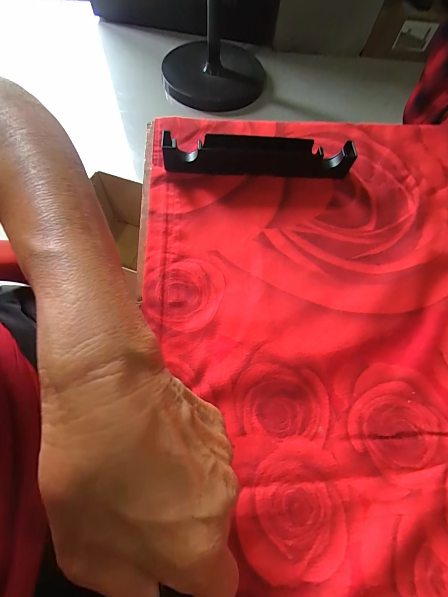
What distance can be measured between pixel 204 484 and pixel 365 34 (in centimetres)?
172.5

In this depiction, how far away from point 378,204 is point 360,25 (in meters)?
1.384

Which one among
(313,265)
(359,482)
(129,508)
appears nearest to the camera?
(129,508)

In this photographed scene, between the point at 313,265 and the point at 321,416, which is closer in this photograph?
the point at 321,416

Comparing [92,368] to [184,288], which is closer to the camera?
[92,368]

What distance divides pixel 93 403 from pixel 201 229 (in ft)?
0.685

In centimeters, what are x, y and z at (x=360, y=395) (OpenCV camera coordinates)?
(10.7, 7.7, 23.2)

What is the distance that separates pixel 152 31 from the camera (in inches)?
48.20

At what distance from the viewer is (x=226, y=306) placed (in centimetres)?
25.1

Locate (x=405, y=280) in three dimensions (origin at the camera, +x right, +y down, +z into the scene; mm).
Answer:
(167, -16, 270)

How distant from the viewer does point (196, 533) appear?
11.7cm

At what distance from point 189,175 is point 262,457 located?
0.888 ft

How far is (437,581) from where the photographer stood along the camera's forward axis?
0.614 ft

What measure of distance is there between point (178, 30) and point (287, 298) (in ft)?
5.018

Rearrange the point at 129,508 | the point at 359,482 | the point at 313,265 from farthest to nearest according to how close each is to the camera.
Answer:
1. the point at 313,265
2. the point at 359,482
3. the point at 129,508

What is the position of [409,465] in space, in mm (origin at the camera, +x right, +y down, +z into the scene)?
(134, 120, 212)

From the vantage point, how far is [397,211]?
1.009 feet

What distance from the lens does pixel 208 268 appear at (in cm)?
26.9

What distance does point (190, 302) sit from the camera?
0.832ft

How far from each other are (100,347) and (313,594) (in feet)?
0.660

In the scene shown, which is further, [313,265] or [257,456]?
[313,265]

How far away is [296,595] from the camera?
18.0 cm

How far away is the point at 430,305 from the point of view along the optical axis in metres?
0.266
